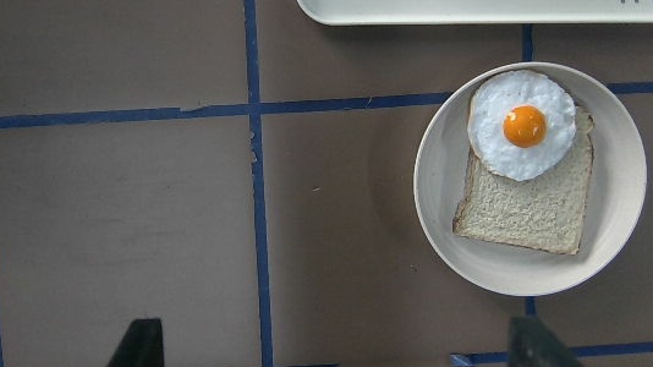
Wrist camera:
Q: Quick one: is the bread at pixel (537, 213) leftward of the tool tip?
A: No
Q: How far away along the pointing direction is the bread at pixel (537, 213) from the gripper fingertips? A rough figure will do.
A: 32 centimeters
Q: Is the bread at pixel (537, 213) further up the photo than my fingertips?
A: Yes
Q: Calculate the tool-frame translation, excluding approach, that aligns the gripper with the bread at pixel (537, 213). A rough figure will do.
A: Right by 20 centimeters / down by 5 centimeters
